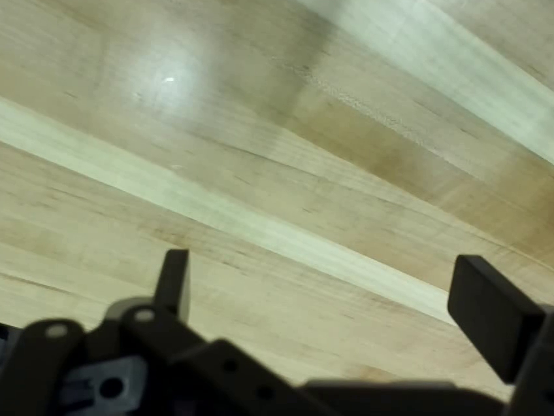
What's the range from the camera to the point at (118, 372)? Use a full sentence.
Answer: The camera is separated from the point at (118, 372) by 4.2 in.
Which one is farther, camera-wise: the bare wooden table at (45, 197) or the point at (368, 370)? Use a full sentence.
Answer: Comparing the bare wooden table at (45, 197) with the point at (368, 370), the object at greater depth is the point at (368, 370).
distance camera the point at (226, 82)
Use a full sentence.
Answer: The distance between the lens and the point at (226, 82) is 8.5 in.
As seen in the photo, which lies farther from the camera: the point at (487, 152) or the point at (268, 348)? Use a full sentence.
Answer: Of the point at (487, 152) and the point at (268, 348), the camera is farther from the point at (268, 348).
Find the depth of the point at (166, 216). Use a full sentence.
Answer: As far as I can tell, the point at (166, 216) is 10.8 in from the camera.
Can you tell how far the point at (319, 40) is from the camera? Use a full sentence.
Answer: The point at (319, 40) lies at roughly 8.1 in from the camera.
